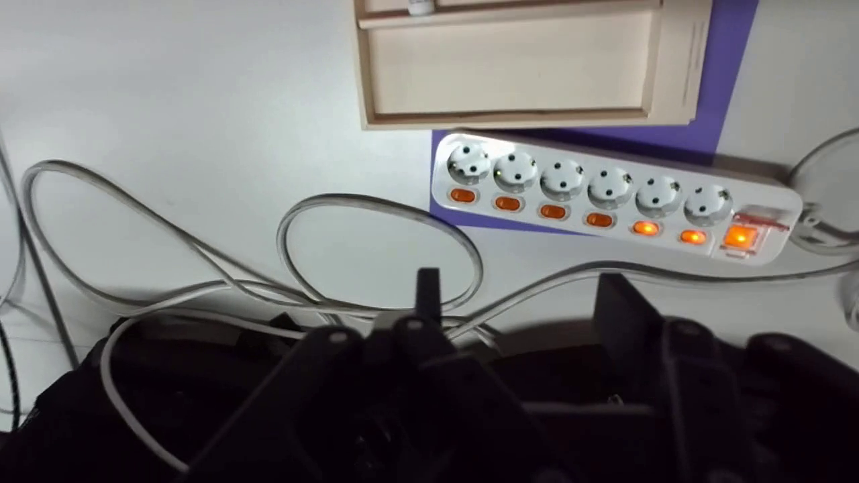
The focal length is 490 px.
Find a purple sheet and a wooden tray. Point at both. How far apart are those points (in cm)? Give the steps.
Purple sheet: pixel (723, 86), depth ≈ 41.7 cm
Wooden tray: pixel (674, 74), depth ≈ 40.5 cm
Difference in the image plane ≈ 4.8 cm
Depth difference = 41.7 - 40.5 = 1.2 cm
Straight-line distance = √(difference in the image plane² + depth difference²) = √(4.8² + 1.2²) = 4.9 cm
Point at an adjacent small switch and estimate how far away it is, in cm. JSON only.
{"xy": [692, 236], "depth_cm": 44.2}
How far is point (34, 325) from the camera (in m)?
0.632
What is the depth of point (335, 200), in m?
0.503
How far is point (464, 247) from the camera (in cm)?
51.0
